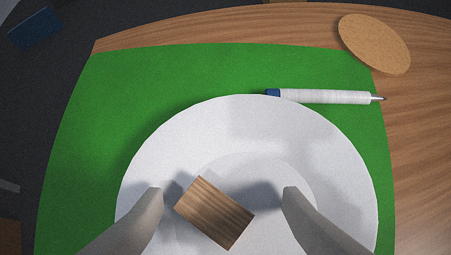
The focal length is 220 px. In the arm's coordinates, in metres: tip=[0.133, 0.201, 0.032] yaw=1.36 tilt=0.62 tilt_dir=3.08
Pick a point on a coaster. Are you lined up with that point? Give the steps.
Coaster: at (374, 44)
Going straight down, the gripper lands at: (224, 203)
Offset right in the picture ~ 0.155 m
Offset up in the picture ~ 0.136 m
Picture right, in the arm's axes = (cos(yaw), sin(yaw)) = (cos(1.36), sin(1.36)) = (0.209, 0.978)
Picture up, in the arm's axes = (-sin(yaw), cos(yaw)) = (-0.978, 0.209)
Move = offset right * picture right + offset up * picture up = 0.155 * (0.209, 0.978) + 0.136 * (-0.978, 0.209) = (-0.101, 0.180) m
Target = tip + move = (0.133, 0.201) + (-0.101, 0.180) = (0.032, 0.381) m
Distance to move = sqrt((-0.101)**2 + 0.180**2) = 0.206 m
Lined up (within 0.02 m)? 0.206 >= 0.02, so no
